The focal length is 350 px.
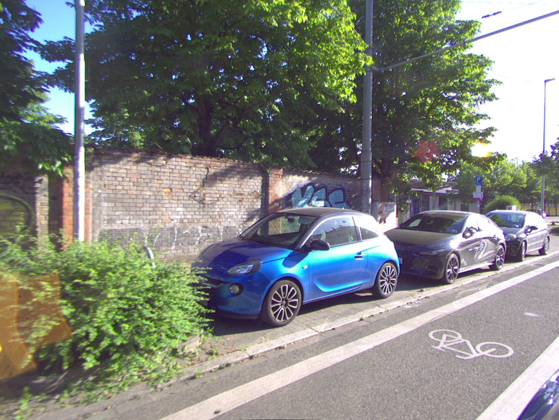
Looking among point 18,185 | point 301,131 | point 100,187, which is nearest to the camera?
point 18,185

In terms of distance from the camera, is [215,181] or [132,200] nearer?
[132,200]

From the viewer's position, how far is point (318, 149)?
1646 centimetres

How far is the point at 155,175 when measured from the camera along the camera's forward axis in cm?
707

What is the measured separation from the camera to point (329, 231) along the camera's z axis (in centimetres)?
691

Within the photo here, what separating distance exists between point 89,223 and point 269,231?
11.1 feet

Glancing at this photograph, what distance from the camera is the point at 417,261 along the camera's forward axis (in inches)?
273

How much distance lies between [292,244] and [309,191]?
17.3 ft

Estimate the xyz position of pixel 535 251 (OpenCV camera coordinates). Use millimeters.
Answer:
(9076, 1426, 12299)

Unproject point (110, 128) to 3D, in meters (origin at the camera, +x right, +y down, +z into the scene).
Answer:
(-12.33, -5.72, 25.23)

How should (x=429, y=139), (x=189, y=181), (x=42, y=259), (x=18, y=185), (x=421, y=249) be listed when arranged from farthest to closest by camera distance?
(x=429, y=139) > (x=189, y=181) > (x=421, y=249) > (x=18, y=185) > (x=42, y=259)

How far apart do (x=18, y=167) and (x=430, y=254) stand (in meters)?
7.50

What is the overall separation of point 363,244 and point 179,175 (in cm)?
413

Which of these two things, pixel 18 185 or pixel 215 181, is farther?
pixel 215 181

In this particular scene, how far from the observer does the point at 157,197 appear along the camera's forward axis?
7.10 m

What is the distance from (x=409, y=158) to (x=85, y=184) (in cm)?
1192

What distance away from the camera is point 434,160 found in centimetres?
1479

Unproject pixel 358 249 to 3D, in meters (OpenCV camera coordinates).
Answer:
(1.23, 0.59, 5.38)

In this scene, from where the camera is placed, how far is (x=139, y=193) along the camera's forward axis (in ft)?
22.4

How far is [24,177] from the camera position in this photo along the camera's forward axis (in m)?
5.69

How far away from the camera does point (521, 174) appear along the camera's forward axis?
55101mm

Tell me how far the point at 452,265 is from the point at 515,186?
61.4m

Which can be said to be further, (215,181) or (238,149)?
(238,149)
